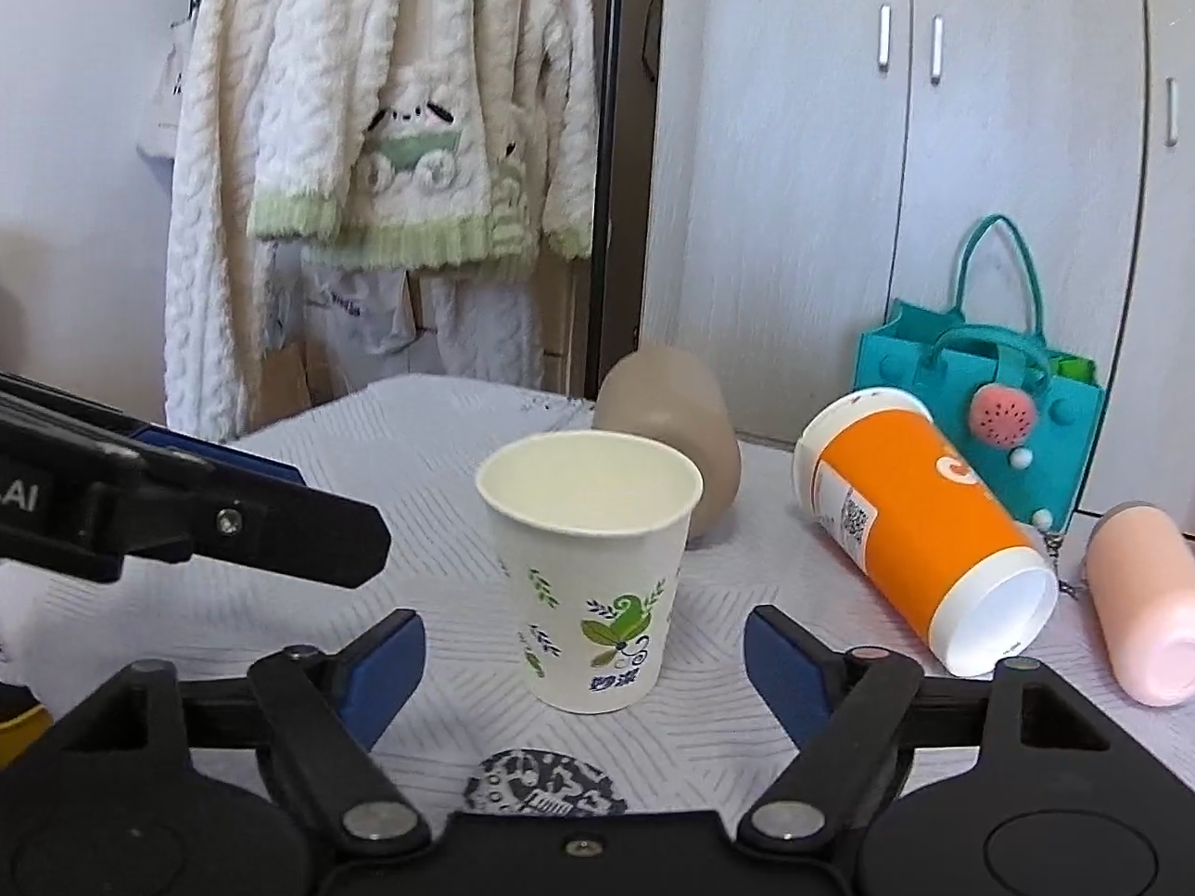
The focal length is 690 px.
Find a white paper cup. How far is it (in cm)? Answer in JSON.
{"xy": [611, 586], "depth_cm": 19.6}
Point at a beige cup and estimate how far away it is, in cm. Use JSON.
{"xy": [663, 393], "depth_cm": 32.8}
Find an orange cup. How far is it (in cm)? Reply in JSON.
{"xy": [879, 477], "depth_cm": 28.9}
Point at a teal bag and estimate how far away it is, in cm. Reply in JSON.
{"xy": [1018, 406], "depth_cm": 62.6}
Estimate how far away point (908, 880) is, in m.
0.043
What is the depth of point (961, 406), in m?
0.672
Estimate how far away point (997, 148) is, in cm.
71.6
